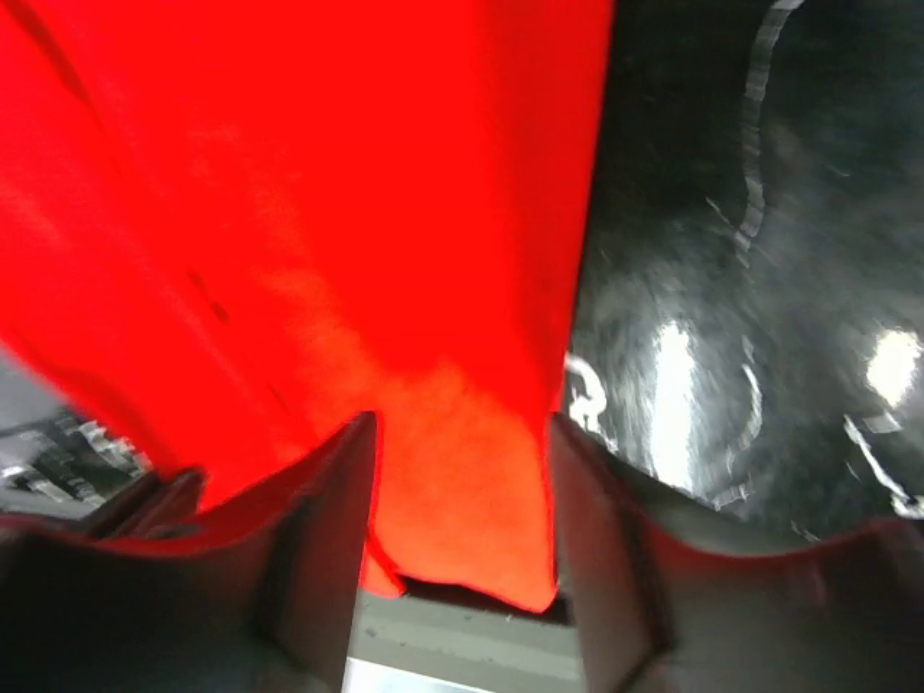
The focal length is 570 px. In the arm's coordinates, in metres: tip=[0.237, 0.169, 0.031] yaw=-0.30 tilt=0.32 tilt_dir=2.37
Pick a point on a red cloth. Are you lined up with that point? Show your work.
Red cloth: pixel (286, 217)
Spot straight below the gripper: (481, 376)
Offset right in the picture ≈ -0.051 m
Offset up in the picture ≈ 0.045 m
Picture right, in the arm's axes = (cos(yaw), sin(yaw)) = (cos(-0.30), sin(-0.30)) = (0.955, -0.296)
Picture up, in the arm's axes = (-sin(yaw), cos(yaw)) = (0.296, 0.955)
Move = offset right × picture right + offset up × picture up = -0.051 × (0.955, -0.296) + 0.045 × (0.296, 0.955) = (-0.035, 0.058) m
New position = tip + move = (0.237, 0.169) + (-0.035, 0.058) = (0.202, 0.227) m
Distance to move = √((-0.035)² + 0.058²) = 0.068 m
Lined up (within 0.02 m)? 0.068 ≥ 0.02, so no
